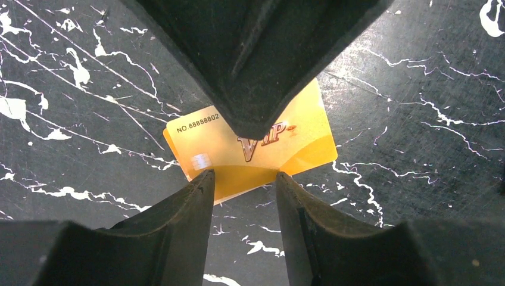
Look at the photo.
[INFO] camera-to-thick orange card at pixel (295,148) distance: 147 mm
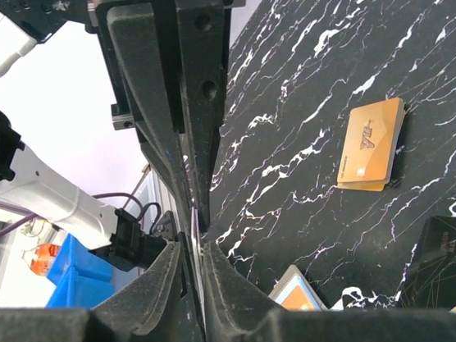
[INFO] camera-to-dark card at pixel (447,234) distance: 276 mm
